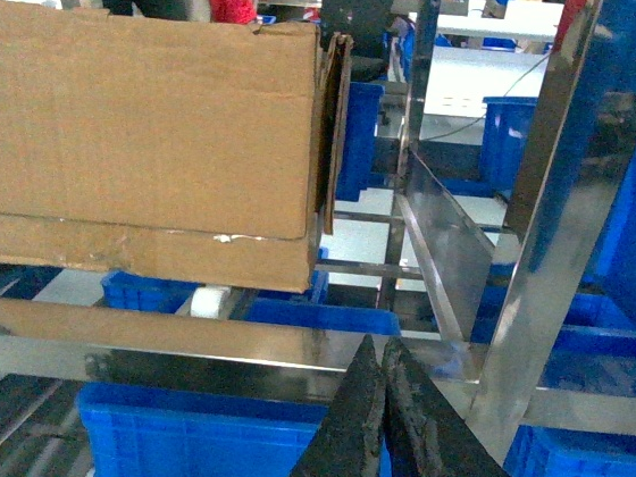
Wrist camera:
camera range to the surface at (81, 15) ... 0.31 meters
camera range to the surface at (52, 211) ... 0.36 meters
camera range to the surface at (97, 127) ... 0.33 meters
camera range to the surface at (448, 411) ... 0.07 meters
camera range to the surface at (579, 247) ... 0.24 meters
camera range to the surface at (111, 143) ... 0.34 meters
